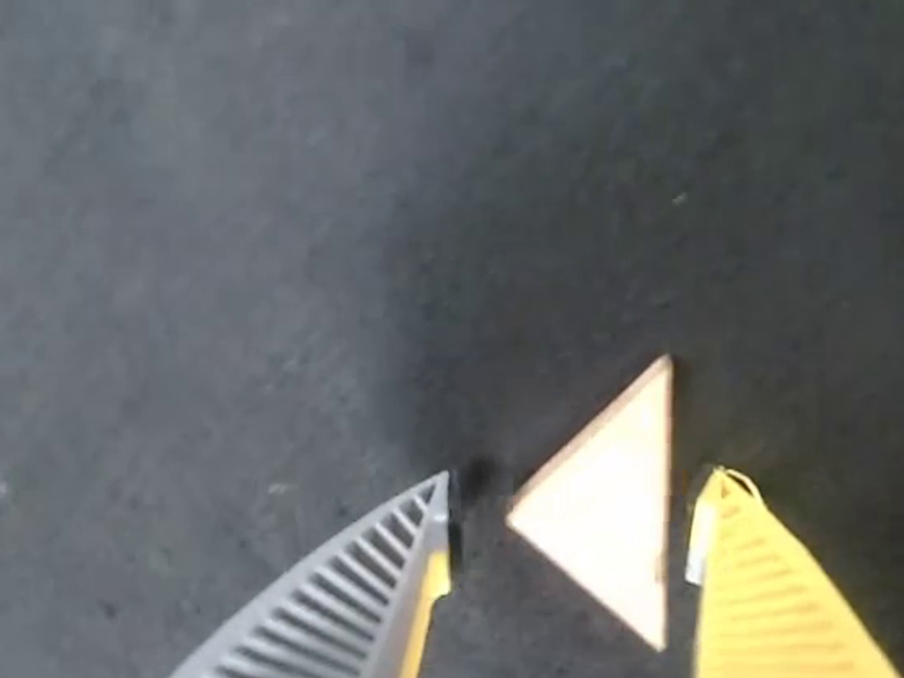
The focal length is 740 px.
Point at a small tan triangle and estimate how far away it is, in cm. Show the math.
Pixel: (590, 509)
Endpoints: (515, 498), (667, 502)
Apparent size = √((667 − 515)² + (502 − 498)²) = 152 px
Physical size ≈ 2.4 cm
Distance from the camera = focal length × physical size ÷ apparent size = 740 × 2.4 ÷ 152 = 11.7 cm
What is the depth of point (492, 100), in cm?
10.5
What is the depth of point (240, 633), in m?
0.089
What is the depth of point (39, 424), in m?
0.127
